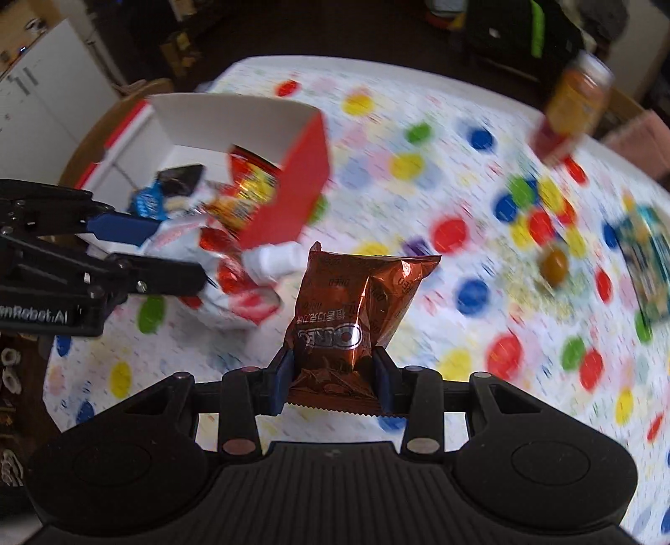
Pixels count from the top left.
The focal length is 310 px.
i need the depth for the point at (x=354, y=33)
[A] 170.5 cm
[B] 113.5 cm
A
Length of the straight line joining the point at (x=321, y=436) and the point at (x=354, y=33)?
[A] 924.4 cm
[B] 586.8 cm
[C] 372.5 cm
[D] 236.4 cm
D
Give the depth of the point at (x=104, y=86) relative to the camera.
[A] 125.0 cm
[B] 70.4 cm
A
